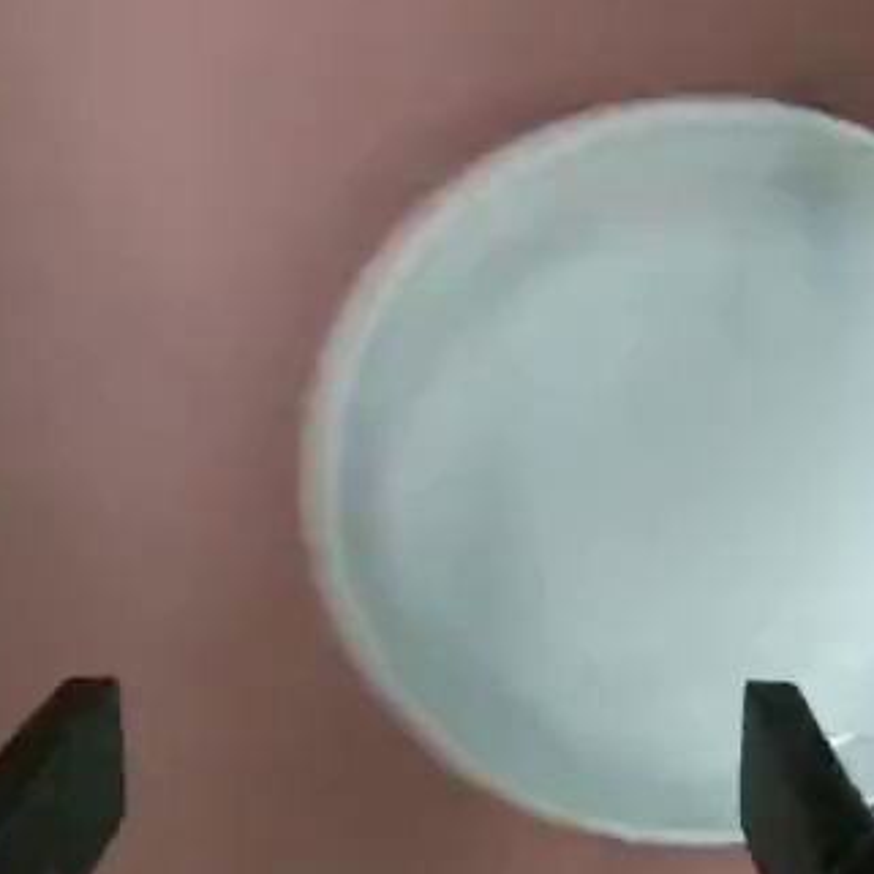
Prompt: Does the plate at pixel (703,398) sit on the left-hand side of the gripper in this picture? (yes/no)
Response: No.

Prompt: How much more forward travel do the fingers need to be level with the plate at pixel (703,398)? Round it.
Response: 15 centimeters.

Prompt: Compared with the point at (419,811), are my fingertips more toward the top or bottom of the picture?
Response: Top.

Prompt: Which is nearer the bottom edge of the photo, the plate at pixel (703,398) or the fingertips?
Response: The fingertips.

